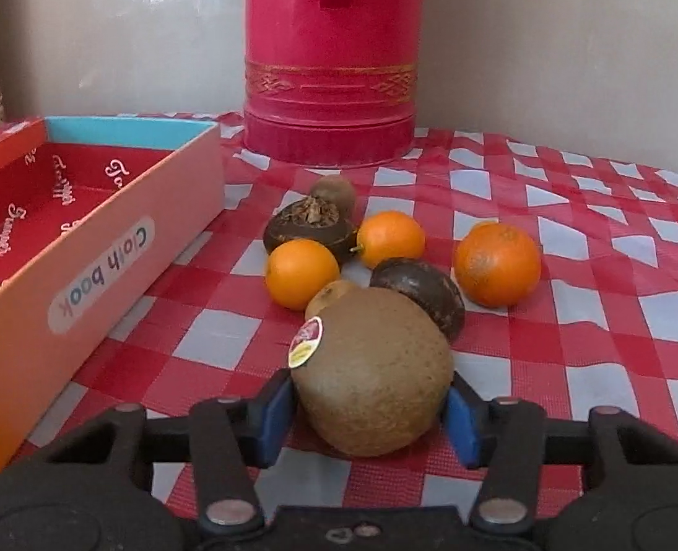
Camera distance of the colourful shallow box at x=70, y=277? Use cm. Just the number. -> 15.9
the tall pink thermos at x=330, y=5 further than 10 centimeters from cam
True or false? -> true
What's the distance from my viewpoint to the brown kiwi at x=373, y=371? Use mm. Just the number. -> 122
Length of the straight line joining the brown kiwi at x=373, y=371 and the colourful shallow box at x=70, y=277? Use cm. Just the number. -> 12.3
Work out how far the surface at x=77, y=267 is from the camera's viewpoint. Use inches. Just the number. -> 6.4
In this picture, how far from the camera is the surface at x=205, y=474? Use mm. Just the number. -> 67
